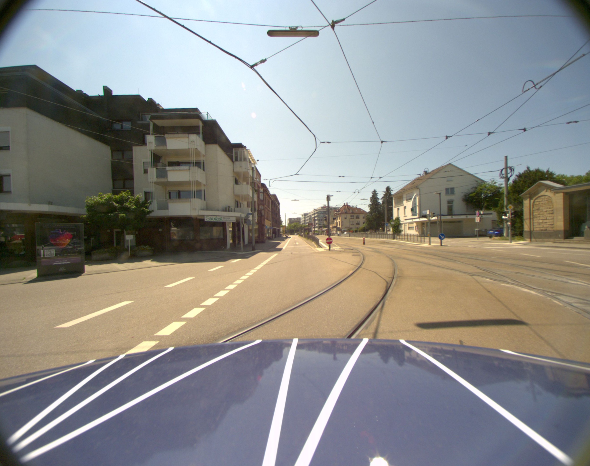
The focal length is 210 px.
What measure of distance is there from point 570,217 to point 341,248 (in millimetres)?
18512

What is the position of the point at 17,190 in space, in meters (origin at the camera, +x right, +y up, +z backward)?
(-18.00, 2.90, -13.38)

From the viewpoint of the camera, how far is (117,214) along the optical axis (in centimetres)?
1388

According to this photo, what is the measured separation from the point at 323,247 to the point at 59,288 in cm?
1701

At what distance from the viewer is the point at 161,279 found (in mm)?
8384

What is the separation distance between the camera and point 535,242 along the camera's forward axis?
17124 mm

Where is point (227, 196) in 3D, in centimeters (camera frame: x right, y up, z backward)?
(-731, 418, -2222)

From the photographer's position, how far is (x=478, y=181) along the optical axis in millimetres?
38672

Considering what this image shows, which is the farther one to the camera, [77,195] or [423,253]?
[77,195]

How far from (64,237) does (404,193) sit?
51870 mm

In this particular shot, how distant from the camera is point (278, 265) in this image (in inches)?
439

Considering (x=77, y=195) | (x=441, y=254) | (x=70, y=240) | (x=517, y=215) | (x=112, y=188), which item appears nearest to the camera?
(x=70, y=240)

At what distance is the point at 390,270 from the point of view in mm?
7916

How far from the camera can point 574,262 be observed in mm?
8098

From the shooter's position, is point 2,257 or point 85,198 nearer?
point 2,257

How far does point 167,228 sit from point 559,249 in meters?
28.7

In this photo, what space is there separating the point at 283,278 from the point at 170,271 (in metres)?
6.41

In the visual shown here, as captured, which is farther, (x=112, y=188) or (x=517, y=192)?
(x=517, y=192)

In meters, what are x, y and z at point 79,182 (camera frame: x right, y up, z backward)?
(-17.30, 4.21, -16.53)

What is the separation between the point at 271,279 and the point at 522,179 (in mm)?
28056

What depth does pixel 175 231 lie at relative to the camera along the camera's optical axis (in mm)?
19634

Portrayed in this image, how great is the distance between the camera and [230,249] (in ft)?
72.2

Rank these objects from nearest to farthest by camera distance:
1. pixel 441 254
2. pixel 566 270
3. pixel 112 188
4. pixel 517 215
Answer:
pixel 566 270
pixel 441 254
pixel 112 188
pixel 517 215
